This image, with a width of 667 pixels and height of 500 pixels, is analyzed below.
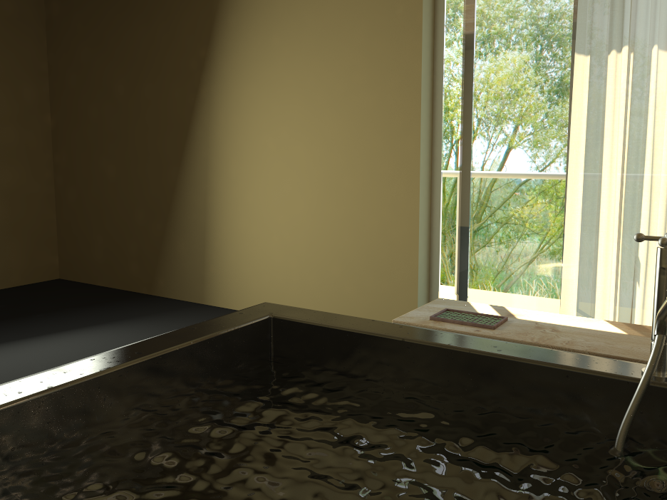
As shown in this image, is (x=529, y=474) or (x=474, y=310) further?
(x=474, y=310)

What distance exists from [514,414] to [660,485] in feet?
0.96

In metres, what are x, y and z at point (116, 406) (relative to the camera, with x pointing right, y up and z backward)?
(-0.39, -0.28, -1.16)

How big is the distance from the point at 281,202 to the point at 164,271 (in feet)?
4.28

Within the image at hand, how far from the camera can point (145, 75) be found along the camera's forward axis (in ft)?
15.8

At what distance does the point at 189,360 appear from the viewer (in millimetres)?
1307

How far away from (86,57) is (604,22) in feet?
13.2

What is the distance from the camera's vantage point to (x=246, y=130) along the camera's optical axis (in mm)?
4343

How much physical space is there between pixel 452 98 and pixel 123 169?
2.78 m

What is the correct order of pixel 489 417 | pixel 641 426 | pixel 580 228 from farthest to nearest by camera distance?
pixel 580 228 → pixel 489 417 → pixel 641 426

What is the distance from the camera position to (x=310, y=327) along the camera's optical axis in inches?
57.6

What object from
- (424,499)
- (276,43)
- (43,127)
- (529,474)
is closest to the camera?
(424,499)

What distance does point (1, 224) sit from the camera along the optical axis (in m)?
5.25

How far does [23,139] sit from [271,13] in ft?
8.61

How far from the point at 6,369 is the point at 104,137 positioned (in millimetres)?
2389

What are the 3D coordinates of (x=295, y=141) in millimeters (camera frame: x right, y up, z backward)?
(-250, 714, -4130)

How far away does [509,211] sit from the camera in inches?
141

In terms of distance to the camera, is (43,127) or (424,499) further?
(43,127)

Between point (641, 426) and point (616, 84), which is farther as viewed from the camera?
point (616, 84)

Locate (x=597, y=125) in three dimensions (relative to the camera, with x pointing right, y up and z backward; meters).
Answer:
(1.30, 0.61, -3.08)

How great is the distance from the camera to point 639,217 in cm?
304

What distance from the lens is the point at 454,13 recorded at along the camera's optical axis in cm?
361

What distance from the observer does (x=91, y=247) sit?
544 cm
